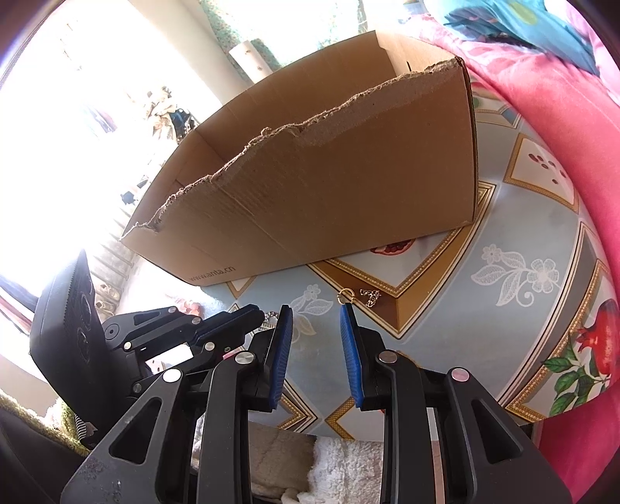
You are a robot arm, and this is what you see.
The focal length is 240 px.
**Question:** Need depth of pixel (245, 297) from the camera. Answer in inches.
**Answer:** 6.9 inches

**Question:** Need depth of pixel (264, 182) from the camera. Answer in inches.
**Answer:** 3.9 inches

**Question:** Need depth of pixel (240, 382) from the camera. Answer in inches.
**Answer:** 2.6 inches

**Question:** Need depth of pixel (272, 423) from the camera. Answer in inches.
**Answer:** 4.2 inches

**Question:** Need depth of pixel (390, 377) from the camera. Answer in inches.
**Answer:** 2.8 inches

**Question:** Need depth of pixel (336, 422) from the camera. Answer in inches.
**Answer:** 3.7 inches

